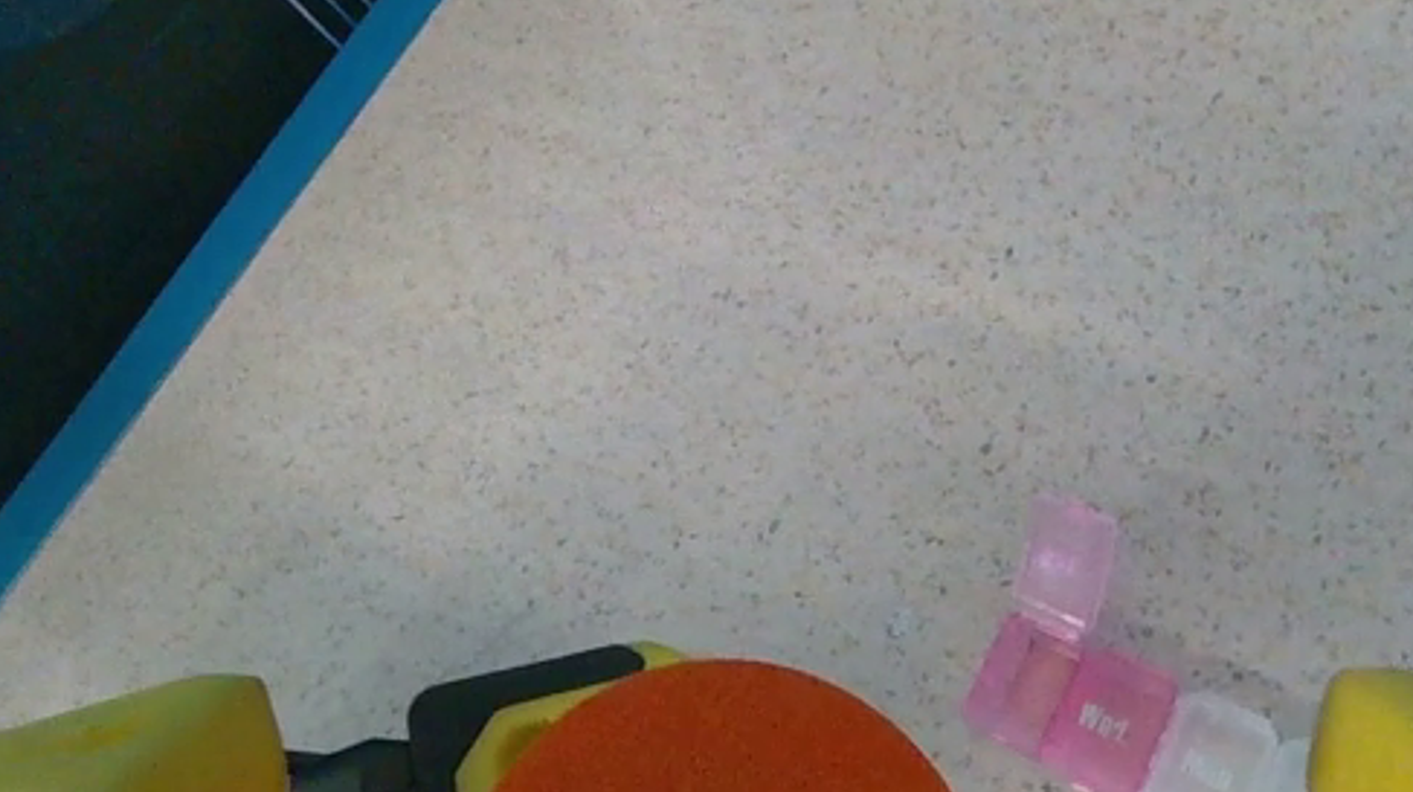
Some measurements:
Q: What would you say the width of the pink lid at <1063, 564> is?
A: 0.025m.
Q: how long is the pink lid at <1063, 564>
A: 0.042m.
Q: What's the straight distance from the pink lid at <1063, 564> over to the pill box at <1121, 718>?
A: 0.046m.
